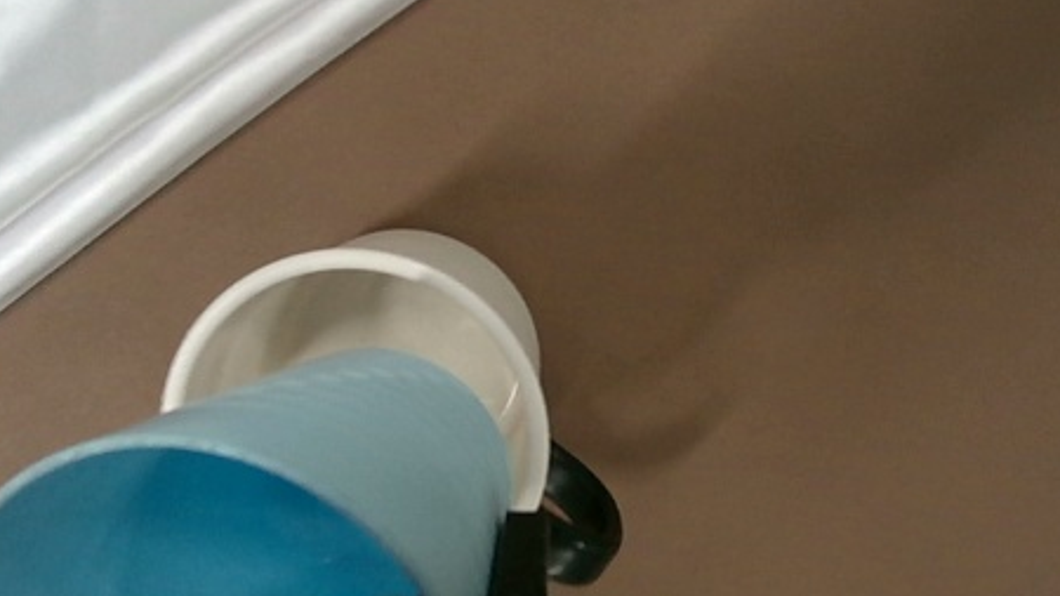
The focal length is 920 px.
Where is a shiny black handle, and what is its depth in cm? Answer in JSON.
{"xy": [585, 521], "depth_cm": 26.4}
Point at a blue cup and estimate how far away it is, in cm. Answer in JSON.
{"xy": [241, 540], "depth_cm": 17.9}
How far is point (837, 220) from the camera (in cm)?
29.4
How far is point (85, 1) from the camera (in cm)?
28.5
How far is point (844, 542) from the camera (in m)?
0.307
